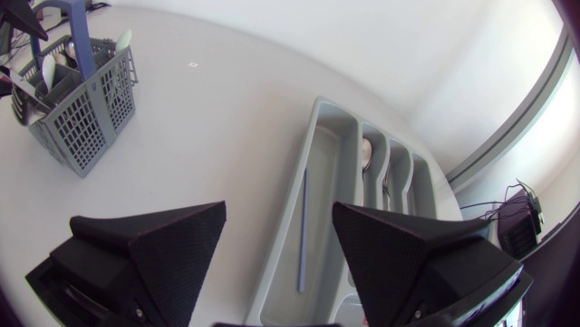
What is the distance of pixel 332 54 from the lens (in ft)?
1.843

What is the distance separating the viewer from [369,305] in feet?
0.212

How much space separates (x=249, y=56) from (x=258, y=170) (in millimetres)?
326

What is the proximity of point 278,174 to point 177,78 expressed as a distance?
26.8 centimetres

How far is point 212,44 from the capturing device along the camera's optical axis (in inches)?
18.01

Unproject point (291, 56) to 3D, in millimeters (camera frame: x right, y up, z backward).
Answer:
(28, 276, -546)

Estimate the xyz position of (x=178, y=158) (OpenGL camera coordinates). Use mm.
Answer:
(-140, -7, -253)

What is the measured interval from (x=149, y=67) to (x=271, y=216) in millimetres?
377

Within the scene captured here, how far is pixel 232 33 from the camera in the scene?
1.755 feet

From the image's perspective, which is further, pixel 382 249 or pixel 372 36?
pixel 372 36

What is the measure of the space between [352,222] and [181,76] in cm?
39.3

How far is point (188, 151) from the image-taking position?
0.266m

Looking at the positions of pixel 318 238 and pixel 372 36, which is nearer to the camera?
pixel 318 238

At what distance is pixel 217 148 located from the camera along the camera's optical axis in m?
0.285

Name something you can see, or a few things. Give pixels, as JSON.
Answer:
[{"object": "organizer", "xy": [319, 127]}, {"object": "basket", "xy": [86, 114]}, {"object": "blue handle", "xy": [82, 45]}]

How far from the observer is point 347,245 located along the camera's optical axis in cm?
9.1

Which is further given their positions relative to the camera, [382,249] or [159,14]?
[159,14]

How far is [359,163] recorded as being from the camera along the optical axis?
0.926 ft
